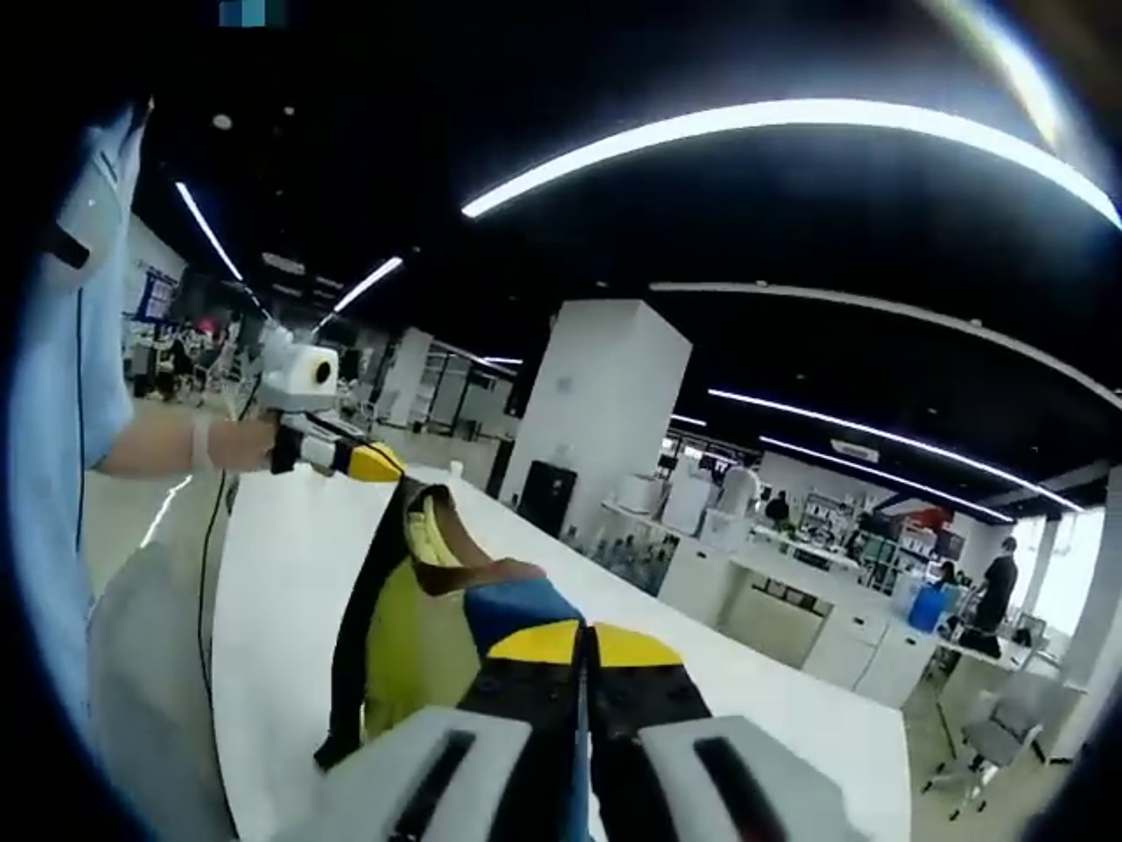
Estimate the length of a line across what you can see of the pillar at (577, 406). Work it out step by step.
True size ≈ 138.1 cm
Endpoints: (531, 390), (664, 436)
Apparent size = √((664 − 531)² + (436 − 390)²) = 141 px
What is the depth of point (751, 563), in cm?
219.2
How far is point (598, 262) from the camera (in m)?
3.020
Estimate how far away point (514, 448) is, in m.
3.569
